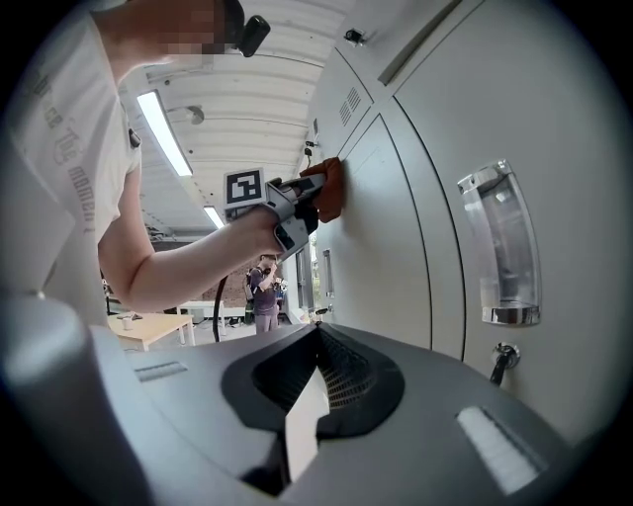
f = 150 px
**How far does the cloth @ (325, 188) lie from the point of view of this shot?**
Relative to the camera, the cloth @ (325, 188) sits at a depth of 25.6 cm.

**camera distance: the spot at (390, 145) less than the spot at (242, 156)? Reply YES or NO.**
YES

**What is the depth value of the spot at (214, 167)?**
From where the picture was taken, the spot at (214, 167) is about 185.0 cm away.

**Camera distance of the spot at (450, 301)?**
Looking through the camera, the spot at (450, 301) is about 9.6 cm away.

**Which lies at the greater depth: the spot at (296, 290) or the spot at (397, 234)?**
Of the spot at (296, 290) and the spot at (397, 234), the one with the larger depth is the spot at (296, 290).

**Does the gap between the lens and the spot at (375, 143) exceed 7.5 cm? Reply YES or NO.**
YES

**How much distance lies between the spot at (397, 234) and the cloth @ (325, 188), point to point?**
The distance from the spot at (397, 234) to the cloth @ (325, 188) is 15.8 cm.

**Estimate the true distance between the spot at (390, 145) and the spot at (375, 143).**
The straight-line distance between the spot at (390, 145) and the spot at (375, 143) is 3.1 cm.

